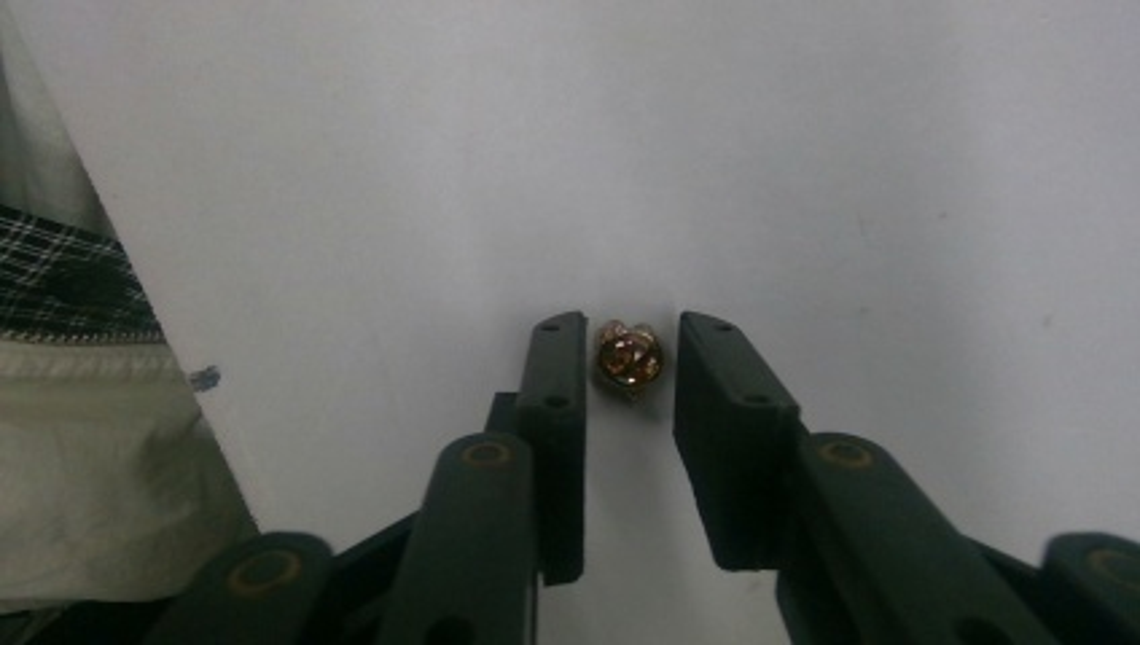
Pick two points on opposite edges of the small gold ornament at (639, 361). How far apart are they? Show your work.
Real size ≈ 1.2 cm
Endpoints: (598, 357), (663, 364)
Apparent size = √((663 − 598)² + (364 − 357)²) = 65 px
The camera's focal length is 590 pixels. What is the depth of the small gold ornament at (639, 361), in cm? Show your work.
Distance from the camera = focal length × real size / apparent size = 590 × 1.2 / 65 = 10.9 cm
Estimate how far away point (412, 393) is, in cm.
11.5
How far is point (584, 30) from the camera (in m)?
0.103
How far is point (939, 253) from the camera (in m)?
0.111
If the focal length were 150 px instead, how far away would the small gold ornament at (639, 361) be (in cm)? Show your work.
Distance from the camera = focal length × real size / apparent size = 150 × 1.2 / 65 = 2.8 cm
